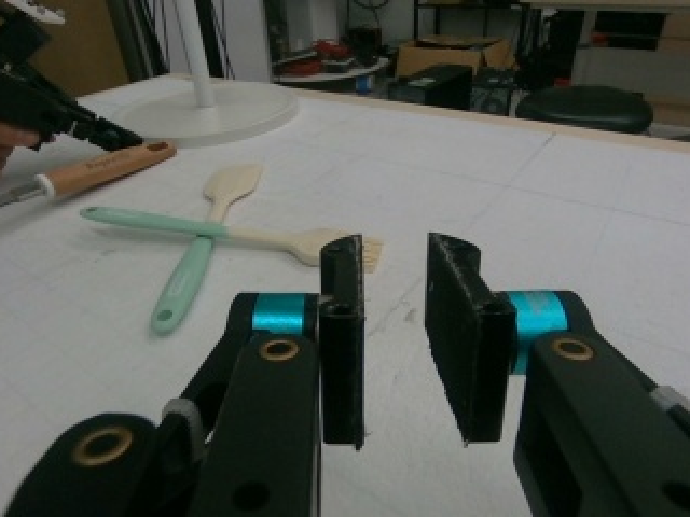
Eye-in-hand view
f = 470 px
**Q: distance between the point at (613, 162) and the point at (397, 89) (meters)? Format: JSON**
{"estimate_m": 1.49}

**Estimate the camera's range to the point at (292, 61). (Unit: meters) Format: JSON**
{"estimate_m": 2.93}

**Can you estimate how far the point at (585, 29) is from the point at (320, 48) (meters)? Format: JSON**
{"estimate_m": 1.74}

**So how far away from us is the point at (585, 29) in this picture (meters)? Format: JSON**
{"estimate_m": 1.70}

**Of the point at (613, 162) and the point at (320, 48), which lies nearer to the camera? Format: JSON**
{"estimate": "point at (613, 162)"}

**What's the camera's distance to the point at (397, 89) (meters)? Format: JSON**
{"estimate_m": 1.75}

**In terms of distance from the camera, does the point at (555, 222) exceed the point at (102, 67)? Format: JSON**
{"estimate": false}

